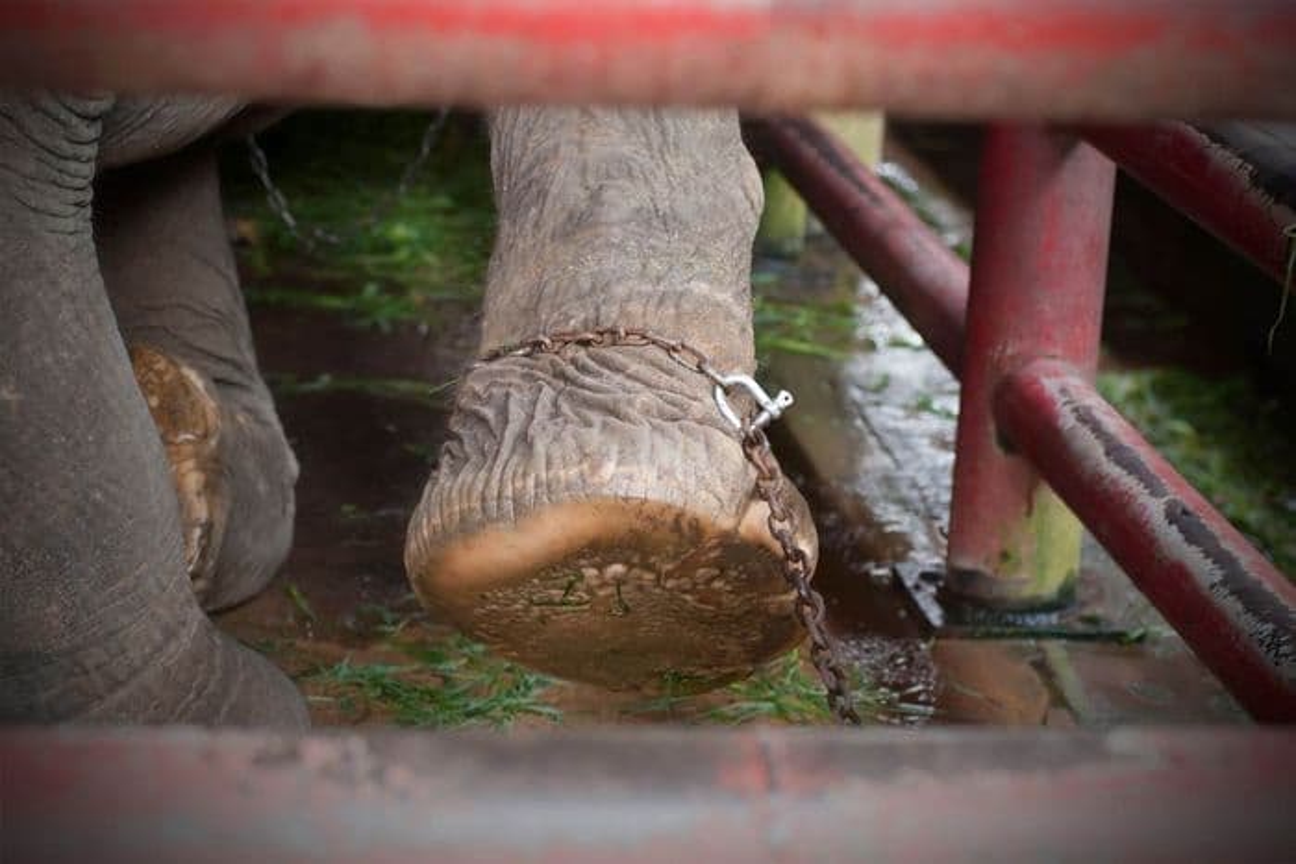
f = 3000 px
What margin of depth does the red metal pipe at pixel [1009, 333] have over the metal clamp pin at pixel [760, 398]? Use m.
Relative to the camera, the red metal pipe at pixel [1009, 333] is deeper than the metal clamp pin at pixel [760, 398] by 0.72 meters.
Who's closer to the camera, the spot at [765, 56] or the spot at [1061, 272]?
Of the two, the spot at [765, 56] and the spot at [1061, 272], the one nearest the camera is the spot at [765, 56].
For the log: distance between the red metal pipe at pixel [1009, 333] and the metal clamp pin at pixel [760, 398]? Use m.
The distance from the red metal pipe at pixel [1009, 333] to the metal clamp pin at pixel [760, 398] is 0.77 meters.
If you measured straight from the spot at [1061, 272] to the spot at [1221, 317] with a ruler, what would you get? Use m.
Straight-line distance, the spot at [1061, 272] to the spot at [1221, 317]: 1.30 meters.
